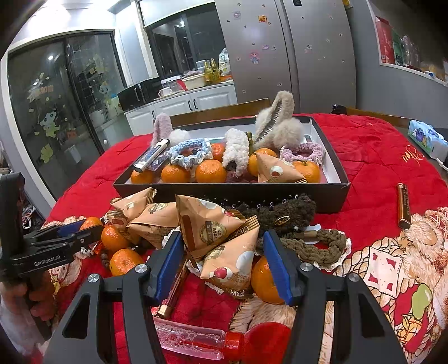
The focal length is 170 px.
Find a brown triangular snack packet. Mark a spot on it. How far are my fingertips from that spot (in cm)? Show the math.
Where the fingertips would meet: pixel (225, 237), depth ≈ 12.9 cm
Brown triangular snack packet: pixel (206, 224), depth ≈ 11.2 cm
Forward = object depth − fingertip depth = 11.2 − 12.9 = -1.7 cm
Right of the fingertips ≈ -1.3 cm
Down from the fingertips ≈ -1.4 cm
Total distance = √(forward² + right² + down²) = √((-1.7)² + (-1.3)² + (-1.4)²) = 2.6 cm
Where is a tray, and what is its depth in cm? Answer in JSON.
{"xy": [330, 195], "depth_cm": 14.4}
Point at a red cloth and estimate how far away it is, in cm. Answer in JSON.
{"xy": [369, 148], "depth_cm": 22.9}
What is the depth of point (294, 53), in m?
0.765
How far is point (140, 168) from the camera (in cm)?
23.2
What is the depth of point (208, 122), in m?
0.348
